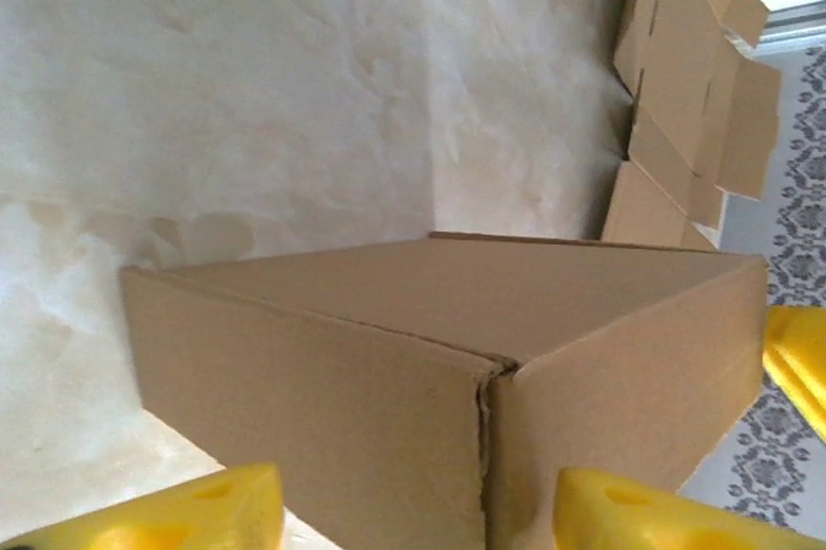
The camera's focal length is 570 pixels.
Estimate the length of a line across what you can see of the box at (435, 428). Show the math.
Real size ≈ 17.4 cm
Edges: (157, 414), (716, 444)
Apparent size = √((716 - 157)² + (444 - 414)²) = 560 px
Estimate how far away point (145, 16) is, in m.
0.185
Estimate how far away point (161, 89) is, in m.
0.192
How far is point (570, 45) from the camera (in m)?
0.372
